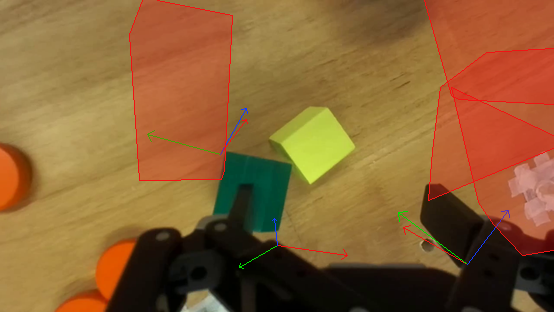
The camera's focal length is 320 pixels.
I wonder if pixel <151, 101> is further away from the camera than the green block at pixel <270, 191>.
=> yes
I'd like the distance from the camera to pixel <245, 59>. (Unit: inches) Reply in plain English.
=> From the lens, pixel <245, 59> is about 7.7 in away.
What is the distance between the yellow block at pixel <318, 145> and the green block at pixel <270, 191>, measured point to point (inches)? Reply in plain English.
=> The green block at pixel <270, 191> lies at a distance from the yellow block at pixel <318, 145> of about 1.5 in.
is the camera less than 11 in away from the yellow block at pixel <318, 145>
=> yes
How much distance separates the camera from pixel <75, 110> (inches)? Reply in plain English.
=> From the look of it, pixel <75, 110> is 7.1 in from the camera.
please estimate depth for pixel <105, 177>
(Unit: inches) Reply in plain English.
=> From where the picture was taken, pixel <105, 177> is about 7.2 in away.
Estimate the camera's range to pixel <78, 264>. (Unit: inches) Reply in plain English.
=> From where the picture was taken, pixel <78, 264> is about 7.2 in away.
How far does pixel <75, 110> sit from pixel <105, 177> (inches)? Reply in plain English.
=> The vector from pixel <105, 177> to pixel <75, 110> has a length of 1.6 in.
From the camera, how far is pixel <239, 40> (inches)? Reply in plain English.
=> From where the picture was taken, pixel <239, 40> is about 7.7 in away.
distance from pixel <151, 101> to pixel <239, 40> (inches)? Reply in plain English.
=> From pixel <151, 101> to pixel <239, 40> it is 2.6 in.
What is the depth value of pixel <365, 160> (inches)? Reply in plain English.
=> In camera coordinates, pixel <365, 160> has a depth of 8.4 in.
